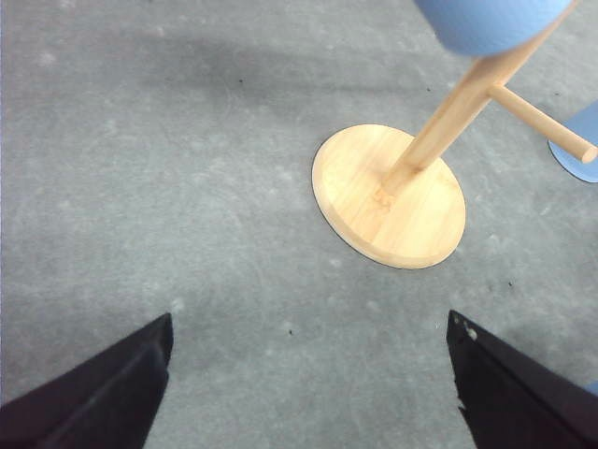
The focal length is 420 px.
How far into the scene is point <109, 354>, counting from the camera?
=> around 4.0 in
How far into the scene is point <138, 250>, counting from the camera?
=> around 11.7 in
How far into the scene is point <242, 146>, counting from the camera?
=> around 14.7 in
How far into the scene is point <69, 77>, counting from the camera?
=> around 13.8 in
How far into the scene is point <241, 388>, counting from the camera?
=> around 10.8 in
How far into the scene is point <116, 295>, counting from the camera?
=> around 11.0 in
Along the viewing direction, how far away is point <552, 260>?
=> around 16.9 in
